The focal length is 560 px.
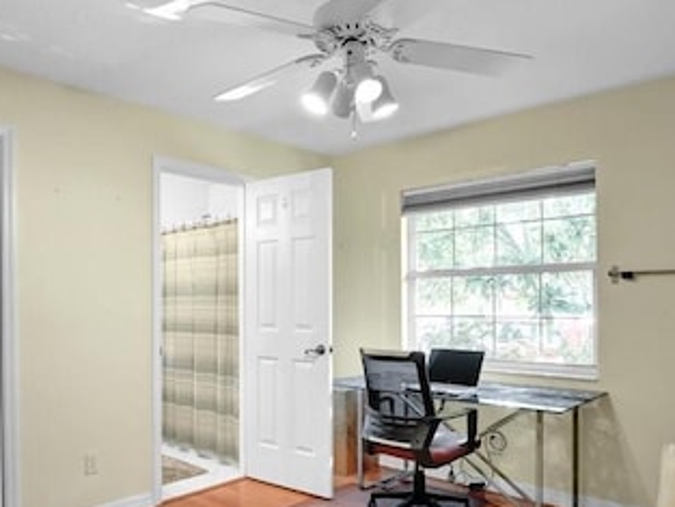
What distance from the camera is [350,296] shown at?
4549 millimetres

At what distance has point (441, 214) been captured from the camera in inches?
166

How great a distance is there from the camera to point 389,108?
238 cm

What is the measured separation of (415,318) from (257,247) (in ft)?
4.25

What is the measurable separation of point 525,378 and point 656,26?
6.72 feet

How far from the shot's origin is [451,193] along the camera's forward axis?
410cm

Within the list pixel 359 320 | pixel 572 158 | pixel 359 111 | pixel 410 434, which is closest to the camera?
pixel 359 111

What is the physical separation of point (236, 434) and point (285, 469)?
566 mm

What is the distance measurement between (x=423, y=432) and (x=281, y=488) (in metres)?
1.33

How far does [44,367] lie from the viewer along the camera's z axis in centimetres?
288

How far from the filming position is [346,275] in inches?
181

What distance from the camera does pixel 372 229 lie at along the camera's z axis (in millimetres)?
4461

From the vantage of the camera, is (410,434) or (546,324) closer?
(410,434)

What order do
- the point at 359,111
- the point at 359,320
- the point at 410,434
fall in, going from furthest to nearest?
the point at 359,320, the point at 410,434, the point at 359,111

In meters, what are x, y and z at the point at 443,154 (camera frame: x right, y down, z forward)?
(0.72, -0.68, 4.10)

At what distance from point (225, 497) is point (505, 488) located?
5.92 feet

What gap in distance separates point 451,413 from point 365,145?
211 centimetres

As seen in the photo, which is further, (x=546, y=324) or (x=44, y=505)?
(x=546, y=324)

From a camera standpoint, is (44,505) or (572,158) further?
(572,158)

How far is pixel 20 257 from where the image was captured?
2847mm

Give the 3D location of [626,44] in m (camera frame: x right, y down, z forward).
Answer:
(1.33, -0.96, 2.84)

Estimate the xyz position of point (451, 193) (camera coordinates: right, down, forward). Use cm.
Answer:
(79, -41, 410)

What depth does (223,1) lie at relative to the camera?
7.55 feet
